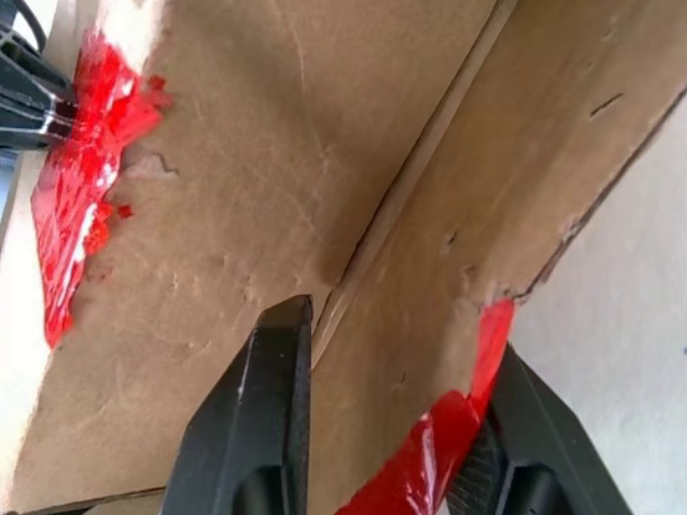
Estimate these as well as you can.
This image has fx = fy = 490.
> How far is it from pixel <354, 4> over to pixel <599, 67>? In mm, please. No need to be exact. Return JSON.
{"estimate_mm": 36}
> What's the depth of pixel <492, 21> in this frame? In mm, please. No need to be exact. Return JSON.
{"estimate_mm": 93}
> How far off is pixel <354, 4> from whoever took this picture? In mm, please. No need to be exact. Return JSON.
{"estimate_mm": 74}
> What's the distance to pixel <159, 291> from the camera position? In mm, please. No need to be exact. Return JSON.
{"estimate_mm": 84}
> Pixel <411, 496> is how far from the camera? In mm, please. No need to be exact. Return JSON.
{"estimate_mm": 64}
> Work out how far pixel <362, 45> is from the camera's viewpoint. In mm, please. No need to be exact. Return JSON.
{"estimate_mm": 81}
> Find the real distance, not the image one, between pixel <411, 496> and pixel <162, 108>. In mm, please. No need to be exact. Return JSON.
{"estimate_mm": 61}
